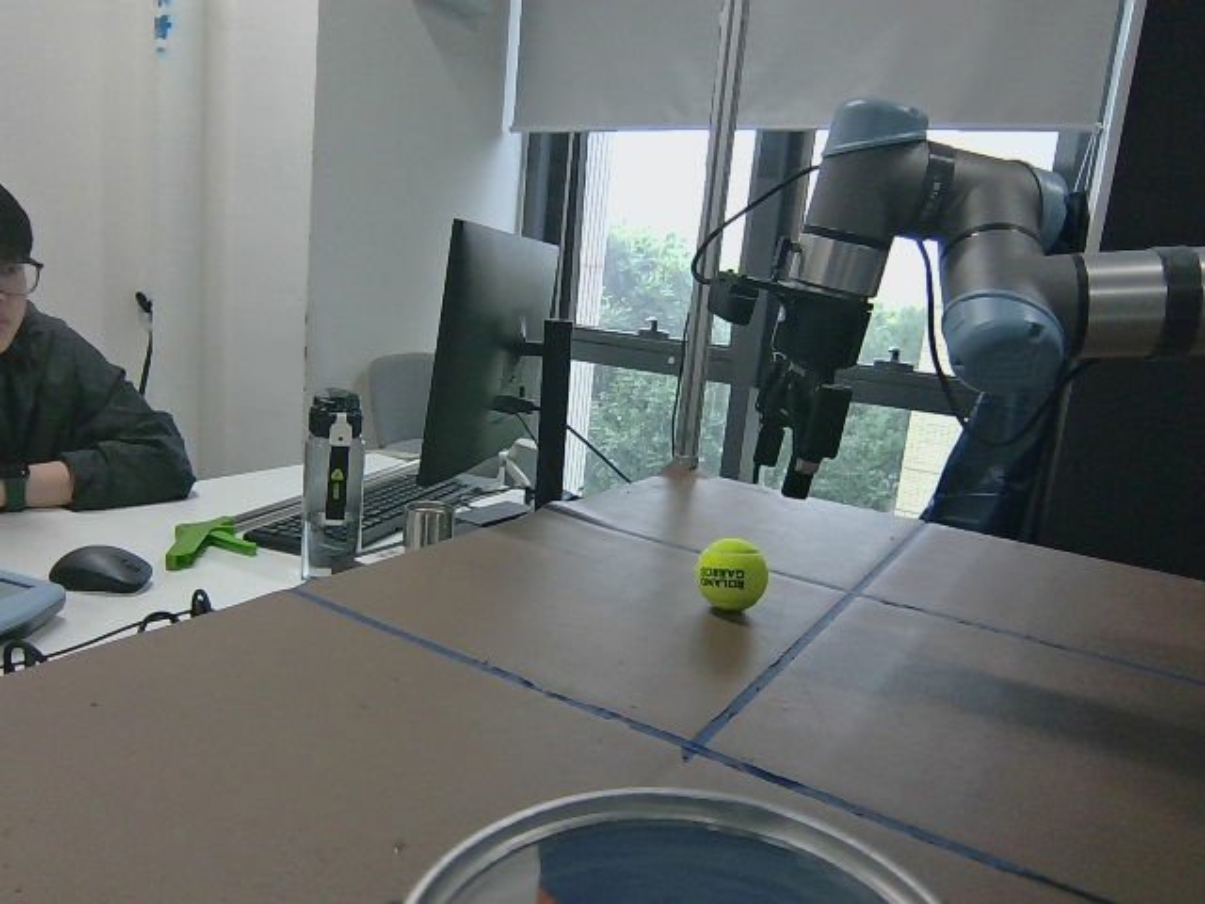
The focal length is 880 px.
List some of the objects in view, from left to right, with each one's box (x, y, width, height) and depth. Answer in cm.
1. black computer mouse: [49, 544, 104, 49]; 97.2 cm
2. green plastic clamp: [166, 516, 92, 55]; 111.5 cm
3. black keyboard: [245, 471, 250, 85]; 137.2 cm
4. clear water bottle: [301, 388, 64, 190]; 100.5 cm
5. black cap: [309, 388, 53, 49]; 101.3 cm
6. silver metal cup: [403, 501, 53, 49]; 99.6 cm
7. round metal can: [407, 787, 531, 117]; 47.0 cm
8. black computer monitor: [418, 218, 152, 289]; 120.7 cm
9. yellow tennis ball: [695, 539, 73, 73]; 80.2 cm

